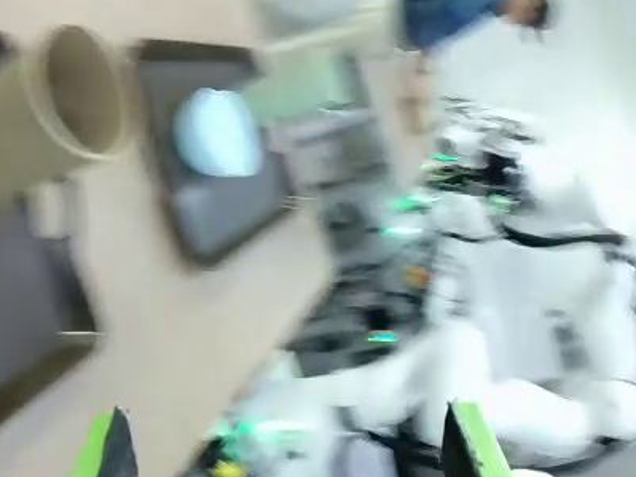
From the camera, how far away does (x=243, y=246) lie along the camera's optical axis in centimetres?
74.1

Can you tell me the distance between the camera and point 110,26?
61.0 cm

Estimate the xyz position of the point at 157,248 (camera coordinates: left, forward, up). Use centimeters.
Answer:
(17.4, 60.9, -1.0)

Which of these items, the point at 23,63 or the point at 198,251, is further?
the point at 198,251

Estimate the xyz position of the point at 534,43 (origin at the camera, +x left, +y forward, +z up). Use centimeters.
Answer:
(-169.0, 416.4, 153.7)

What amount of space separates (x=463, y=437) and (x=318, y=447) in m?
0.925

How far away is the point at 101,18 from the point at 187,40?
0.624ft

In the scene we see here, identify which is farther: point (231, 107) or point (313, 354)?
point (313, 354)

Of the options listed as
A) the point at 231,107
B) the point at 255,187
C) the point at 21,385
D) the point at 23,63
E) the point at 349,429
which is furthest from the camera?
the point at 349,429

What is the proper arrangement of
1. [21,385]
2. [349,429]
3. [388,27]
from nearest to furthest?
[21,385]
[349,429]
[388,27]

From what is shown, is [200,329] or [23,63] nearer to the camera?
[23,63]

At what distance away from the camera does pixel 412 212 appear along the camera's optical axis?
2.971 meters

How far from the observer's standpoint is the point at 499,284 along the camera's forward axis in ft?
9.078

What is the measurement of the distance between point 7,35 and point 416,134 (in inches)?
93.31

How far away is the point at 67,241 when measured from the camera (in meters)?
0.476

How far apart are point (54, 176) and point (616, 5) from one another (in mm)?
4607

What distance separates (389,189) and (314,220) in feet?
5.351

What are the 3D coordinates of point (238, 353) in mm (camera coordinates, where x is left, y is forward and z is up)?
(101, 717, -144)

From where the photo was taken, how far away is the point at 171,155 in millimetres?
668

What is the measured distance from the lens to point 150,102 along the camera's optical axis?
64.9 cm

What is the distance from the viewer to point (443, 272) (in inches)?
111.92

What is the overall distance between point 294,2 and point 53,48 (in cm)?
357.5

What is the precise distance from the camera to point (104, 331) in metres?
0.501
